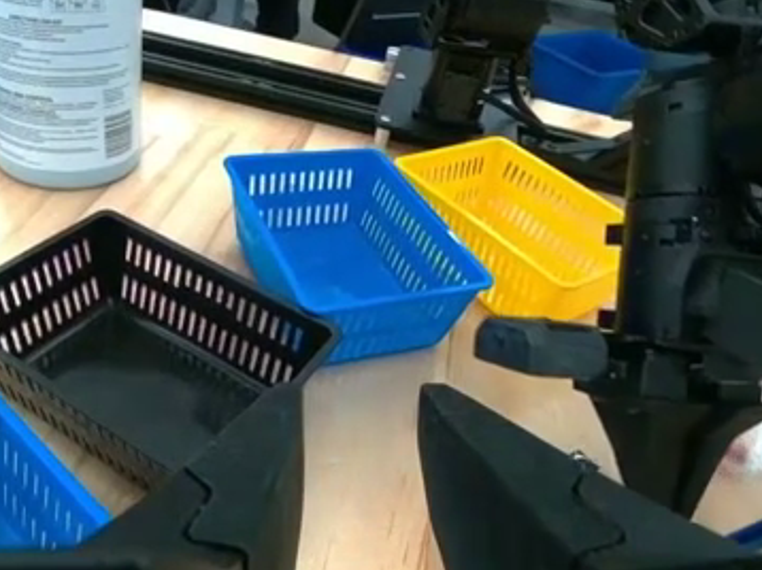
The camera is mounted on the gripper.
lateral correction for the black tray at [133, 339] (centimeters)	10.4 to the left
fingertip plane to the black tray (centimeters)	25.4
